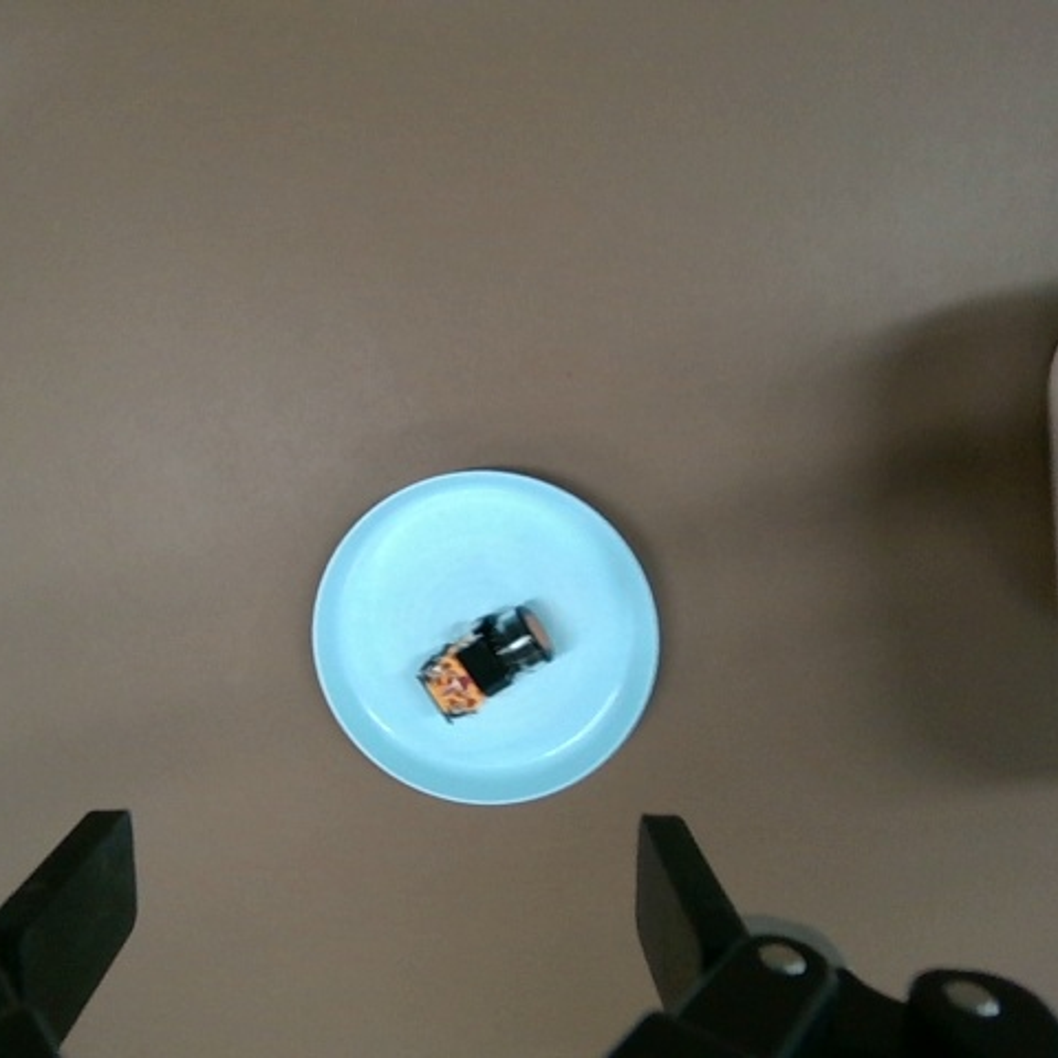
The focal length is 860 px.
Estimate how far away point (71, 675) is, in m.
0.513
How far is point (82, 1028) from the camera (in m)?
0.555
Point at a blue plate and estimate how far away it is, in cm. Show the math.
Position in the image: (455, 549)
Endpoints: (314, 638), (657, 638)
Size in pixels = 657 - 314 = 343 px
Actual size ≈ 18.6 cm
Depth = focal length · actual size / size in pixels = 860 · 18.6 / 343 = 46.6 cm
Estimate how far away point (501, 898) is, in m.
0.504
